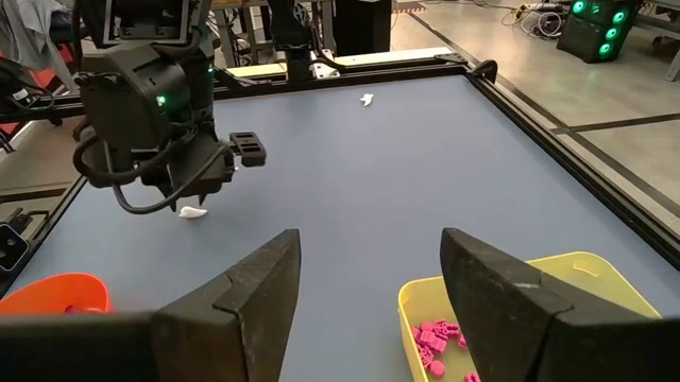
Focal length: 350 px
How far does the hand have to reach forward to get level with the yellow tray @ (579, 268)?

168mm.

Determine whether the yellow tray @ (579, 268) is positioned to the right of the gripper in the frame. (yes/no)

Yes.

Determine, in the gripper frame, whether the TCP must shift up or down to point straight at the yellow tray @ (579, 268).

Down.

